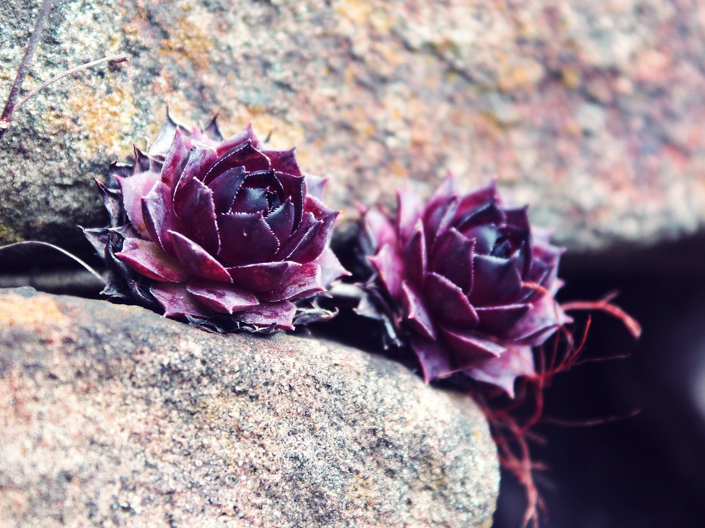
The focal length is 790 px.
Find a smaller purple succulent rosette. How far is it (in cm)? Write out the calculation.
Position in the image: (217, 233)
Endpoints: (101, 191), (346, 273)
Size in the image = √((346 − 101)² + (273 − 191)²) = 258 px
Actual size ≈ 5.2 cm
Distance from the camera = focal length × actual size / size in the image = 790 × 5.2 / 258 = 15.9 cm
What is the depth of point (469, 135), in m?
0.226
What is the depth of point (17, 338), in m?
0.142
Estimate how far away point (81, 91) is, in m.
0.172
